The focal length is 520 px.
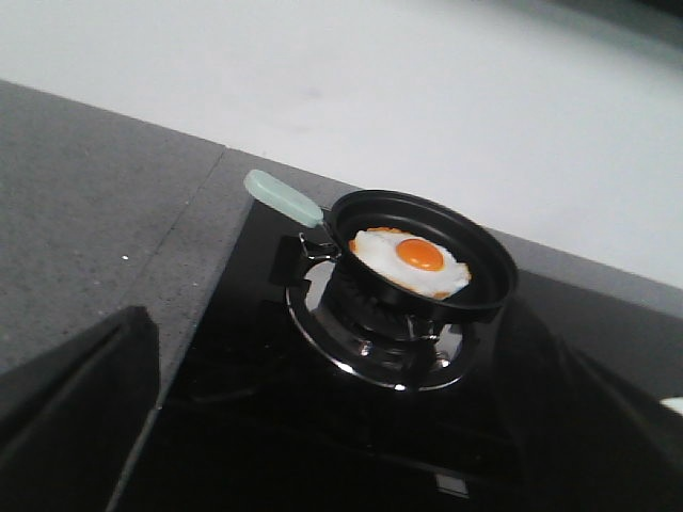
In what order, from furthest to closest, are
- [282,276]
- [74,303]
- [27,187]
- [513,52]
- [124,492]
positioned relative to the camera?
[513,52], [27,187], [282,276], [74,303], [124,492]

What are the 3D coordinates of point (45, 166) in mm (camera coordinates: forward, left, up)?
(518, 291, 64)

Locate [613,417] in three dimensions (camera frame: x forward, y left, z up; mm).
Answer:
(74, -38, -26)

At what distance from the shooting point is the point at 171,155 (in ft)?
2.040

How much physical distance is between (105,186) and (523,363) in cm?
50.8

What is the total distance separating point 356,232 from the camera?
0.463 metres

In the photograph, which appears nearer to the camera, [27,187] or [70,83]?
[27,187]

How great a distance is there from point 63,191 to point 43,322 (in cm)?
17.7

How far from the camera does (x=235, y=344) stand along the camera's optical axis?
394 millimetres

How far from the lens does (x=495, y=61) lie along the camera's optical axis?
62.1 cm

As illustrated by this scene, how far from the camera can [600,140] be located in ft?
2.192

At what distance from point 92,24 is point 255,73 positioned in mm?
194

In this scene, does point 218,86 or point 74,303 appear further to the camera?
point 218,86

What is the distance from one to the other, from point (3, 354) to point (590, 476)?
1.166ft

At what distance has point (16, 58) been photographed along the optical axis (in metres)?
0.641

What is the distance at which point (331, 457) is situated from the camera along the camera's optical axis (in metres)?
0.337

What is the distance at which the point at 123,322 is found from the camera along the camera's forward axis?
0.293 ft

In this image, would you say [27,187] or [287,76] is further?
[287,76]

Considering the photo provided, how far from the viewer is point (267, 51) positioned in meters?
0.627

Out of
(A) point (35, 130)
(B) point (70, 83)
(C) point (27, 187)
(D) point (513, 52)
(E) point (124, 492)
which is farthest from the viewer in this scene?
(B) point (70, 83)

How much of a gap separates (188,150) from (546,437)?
24.33 inches

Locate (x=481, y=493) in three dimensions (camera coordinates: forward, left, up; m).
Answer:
(0.354, -0.093, -0.175)

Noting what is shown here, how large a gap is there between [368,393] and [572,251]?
0.489 metres
